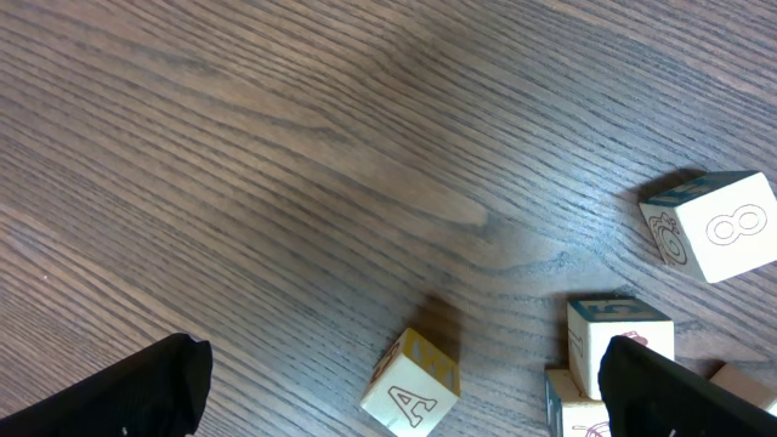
How far left/right must the TCP travel to sit in line with the cube at (x=710, y=219)?
=> Right 11 cm
How much approach distance remains between the fingertips and the cube at (x=710, y=219)?
=> 5 cm
